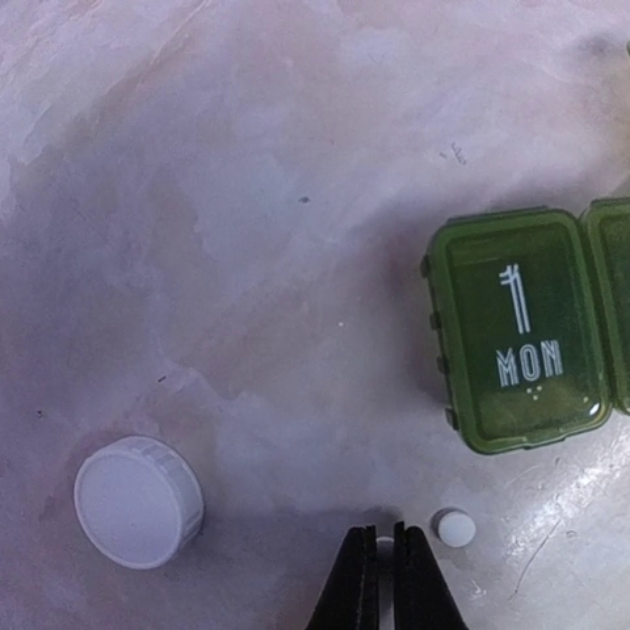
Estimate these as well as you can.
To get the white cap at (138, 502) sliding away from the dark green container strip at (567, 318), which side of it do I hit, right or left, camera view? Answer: right
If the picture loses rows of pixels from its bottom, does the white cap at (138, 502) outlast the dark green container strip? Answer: no
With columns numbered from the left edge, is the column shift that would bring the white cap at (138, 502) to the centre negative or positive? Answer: positive
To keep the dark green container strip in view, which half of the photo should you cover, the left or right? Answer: left
